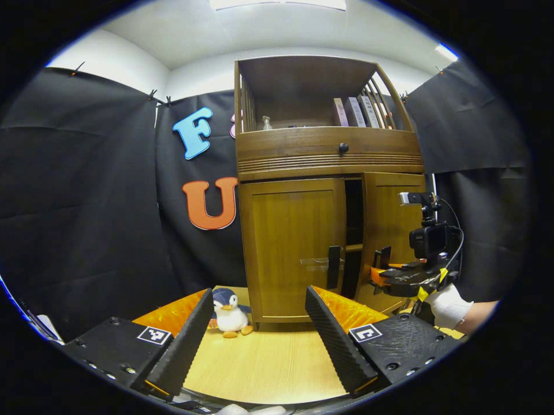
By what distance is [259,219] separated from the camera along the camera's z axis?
0.45 meters

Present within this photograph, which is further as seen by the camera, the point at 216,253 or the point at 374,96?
the point at 216,253

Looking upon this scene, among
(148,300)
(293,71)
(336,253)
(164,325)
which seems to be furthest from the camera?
(148,300)

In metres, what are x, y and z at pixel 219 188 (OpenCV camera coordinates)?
(-0.288, -0.109, 0.895)

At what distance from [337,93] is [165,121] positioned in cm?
95.9

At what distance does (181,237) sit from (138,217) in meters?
0.28

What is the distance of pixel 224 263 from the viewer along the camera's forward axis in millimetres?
925

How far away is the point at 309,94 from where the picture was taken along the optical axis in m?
0.71

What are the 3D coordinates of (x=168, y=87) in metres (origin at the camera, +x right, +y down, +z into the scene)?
(-0.749, -0.994, 0.886)

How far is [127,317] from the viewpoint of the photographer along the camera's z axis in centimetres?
48.4

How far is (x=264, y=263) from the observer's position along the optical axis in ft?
1.53

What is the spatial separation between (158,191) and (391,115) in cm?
117.4

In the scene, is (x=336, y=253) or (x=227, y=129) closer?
(x=336, y=253)

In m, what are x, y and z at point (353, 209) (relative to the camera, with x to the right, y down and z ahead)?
(0.195, 0.005, 0.443)

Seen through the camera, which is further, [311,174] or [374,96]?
[374,96]

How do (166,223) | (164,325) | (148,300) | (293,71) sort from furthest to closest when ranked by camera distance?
(166,223), (148,300), (293,71), (164,325)

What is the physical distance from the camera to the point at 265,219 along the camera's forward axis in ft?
1.48

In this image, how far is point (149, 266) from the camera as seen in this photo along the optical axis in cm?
70.0

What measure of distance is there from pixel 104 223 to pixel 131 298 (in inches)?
16.03

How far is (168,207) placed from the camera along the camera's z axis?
87.9 centimetres

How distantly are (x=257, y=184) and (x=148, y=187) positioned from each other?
26.72 inches

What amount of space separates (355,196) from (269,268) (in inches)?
12.18

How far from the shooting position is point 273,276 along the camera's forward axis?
18.61 inches
